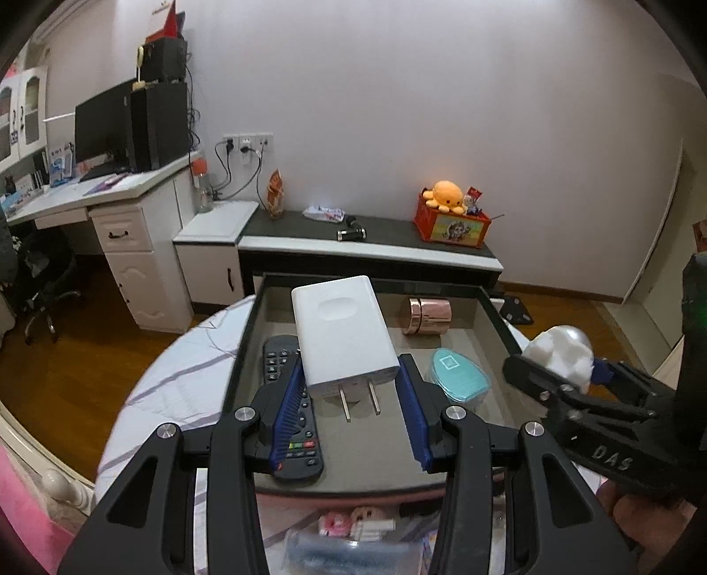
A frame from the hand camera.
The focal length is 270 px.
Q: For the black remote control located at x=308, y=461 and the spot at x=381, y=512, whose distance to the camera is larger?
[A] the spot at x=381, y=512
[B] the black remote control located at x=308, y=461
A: [B] the black remote control located at x=308, y=461
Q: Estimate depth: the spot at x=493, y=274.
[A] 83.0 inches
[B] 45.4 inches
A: [B] 45.4 inches
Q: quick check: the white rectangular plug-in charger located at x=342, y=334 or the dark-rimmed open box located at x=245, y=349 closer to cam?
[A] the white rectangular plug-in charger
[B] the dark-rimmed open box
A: [A] the white rectangular plug-in charger
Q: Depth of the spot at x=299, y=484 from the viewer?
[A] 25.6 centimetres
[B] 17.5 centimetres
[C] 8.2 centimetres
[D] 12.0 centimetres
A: [B] 17.5 centimetres
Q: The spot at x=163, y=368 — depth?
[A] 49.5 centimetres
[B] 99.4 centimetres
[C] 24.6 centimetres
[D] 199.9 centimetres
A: [C] 24.6 centimetres
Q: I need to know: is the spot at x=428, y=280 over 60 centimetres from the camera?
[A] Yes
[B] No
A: [A] Yes
